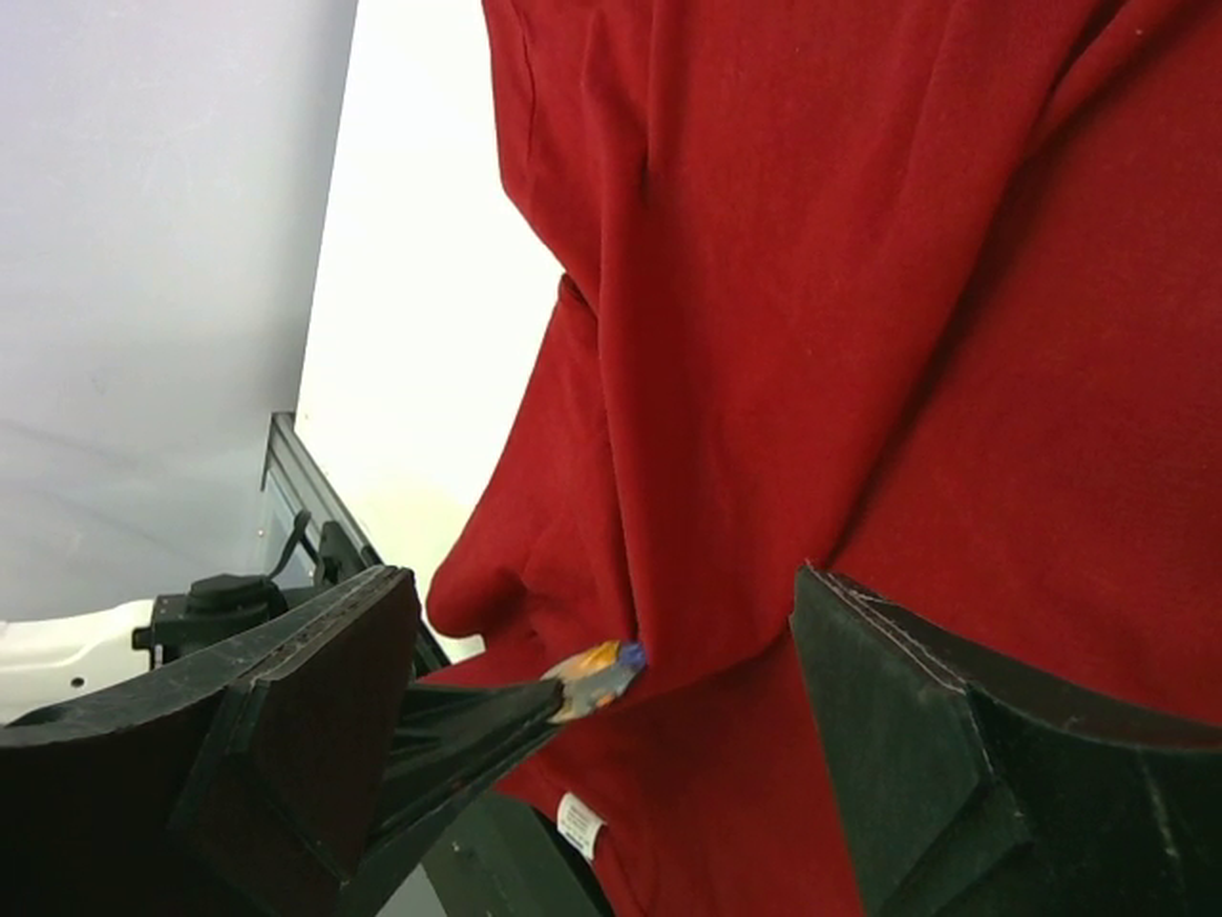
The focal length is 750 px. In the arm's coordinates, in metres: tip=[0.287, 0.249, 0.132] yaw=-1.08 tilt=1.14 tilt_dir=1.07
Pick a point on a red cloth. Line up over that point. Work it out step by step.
Red cloth: at (884, 329)
Going straight down, the gripper lands at: (918, 516)
Offset right in the picture ≈ -0.007 m
Offset up in the picture ≈ 0.058 m
Picture right, in the arm's axes = (cos(yaw), sin(yaw)) = (cos(-1.08), sin(-1.08)) = (0.471, -0.882)
Picture up, in the arm's axes = (-sin(yaw), cos(yaw)) = (0.882, 0.471)
Move = offset right × picture right + offset up × picture up = -0.007 × (0.471, -0.882) + 0.058 × (0.882, 0.471) = (0.048, 0.033) m
Target = tip + move = (0.287, 0.249) + (0.048, 0.033) = (0.335, 0.282) m
Distance to move = √(0.048² + 0.033²) = 0.058 m
Already lined up (within 0.02 m)? 0.058 ≥ 0.02, so no
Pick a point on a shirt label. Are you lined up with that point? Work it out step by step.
Shirt label: at (579, 826)
Going straight down, the gripper lands at: (918, 516)
Offset right in the picture ≈ -0.163 m
Offset up in the picture ≈ -0.158 m
Picture right, in the arm's axes = (cos(yaw), sin(yaw)) = (cos(-1.08), sin(-1.08)) = (0.471, -0.882)
Picture up, in the arm's axes = (-sin(yaw), cos(yaw)) = (0.882, 0.471)
Move = offset right × picture right + offset up × picture up = -0.163 × (0.471, -0.882) + (-0.158) × (0.882, 0.471) = (-0.216, 0.069) m
Target = tip + move = (0.287, 0.249) + (-0.216, 0.069) = (0.071, 0.318) m
Distance to move = √((-0.216)² + 0.069²) = 0.227 m
Lined up (within 0.02 m)? 0.227 ≥ 0.02, so no
